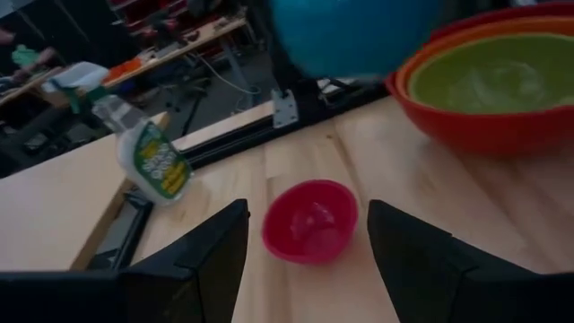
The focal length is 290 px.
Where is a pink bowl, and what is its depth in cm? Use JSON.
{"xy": [311, 221], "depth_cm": 37.7}
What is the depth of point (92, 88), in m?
0.445
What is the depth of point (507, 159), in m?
0.349
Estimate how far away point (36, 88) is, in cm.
249.2
